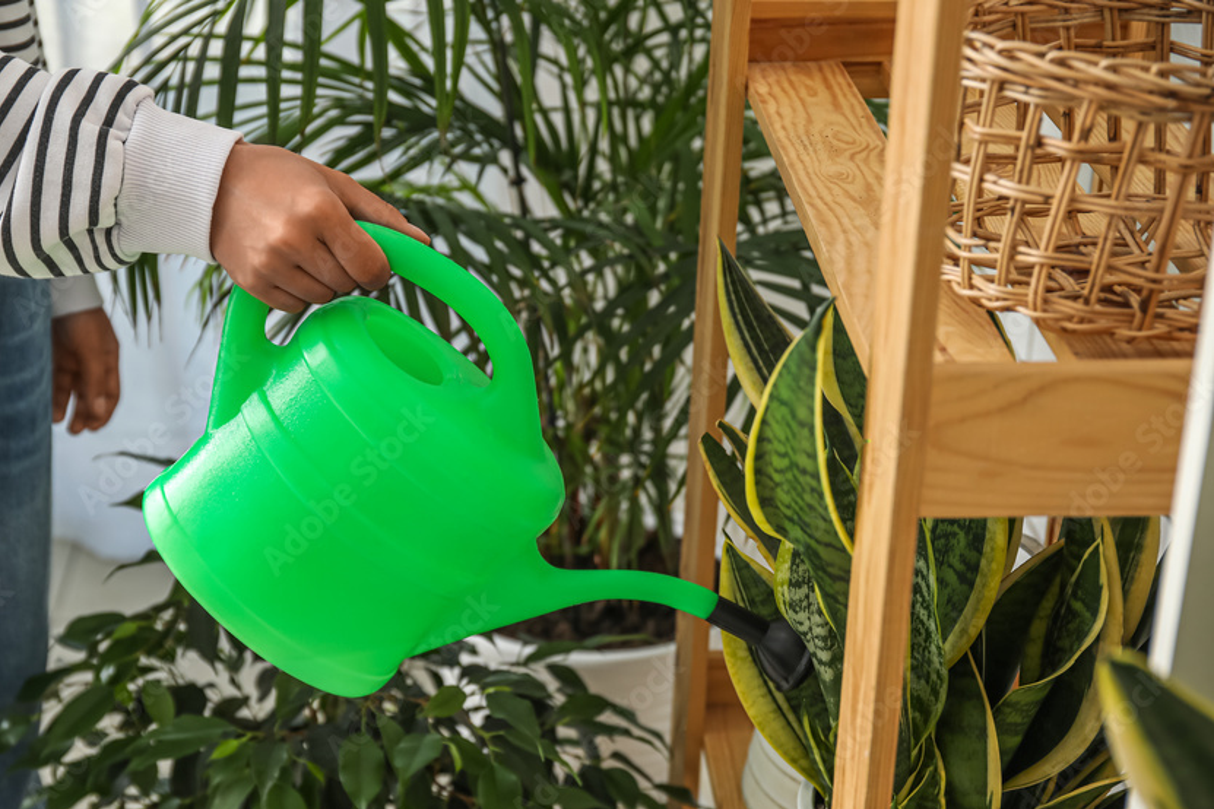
The true width of the watering can handle at pixel x=428, y=278 is 0.159 m.
The object referred to as the green watering can at pixel x=383, y=492 is roughly 0.326 m long.
The longest measurement of the watering can spout at pixel x=656, y=587 is around 0.173 m.
